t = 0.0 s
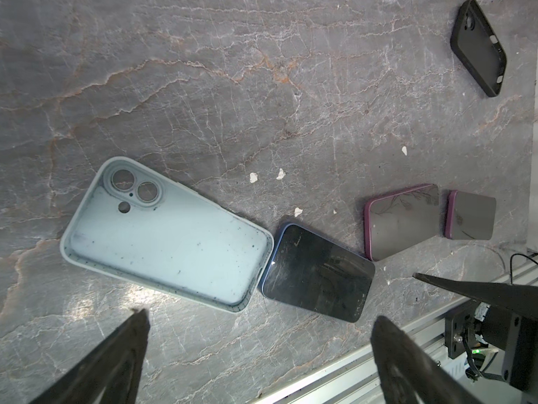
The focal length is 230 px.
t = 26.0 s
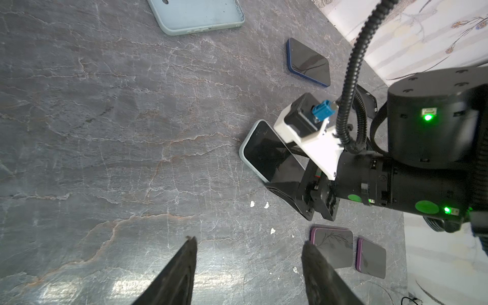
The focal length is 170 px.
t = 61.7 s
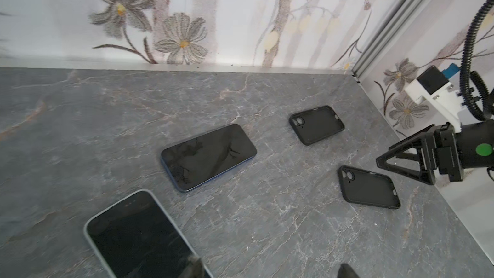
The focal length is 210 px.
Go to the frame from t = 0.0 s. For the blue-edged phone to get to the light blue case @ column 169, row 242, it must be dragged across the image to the left.
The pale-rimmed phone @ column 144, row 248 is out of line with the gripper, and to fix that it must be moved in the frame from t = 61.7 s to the right.
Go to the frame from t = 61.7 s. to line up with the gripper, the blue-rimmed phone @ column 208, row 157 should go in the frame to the right.
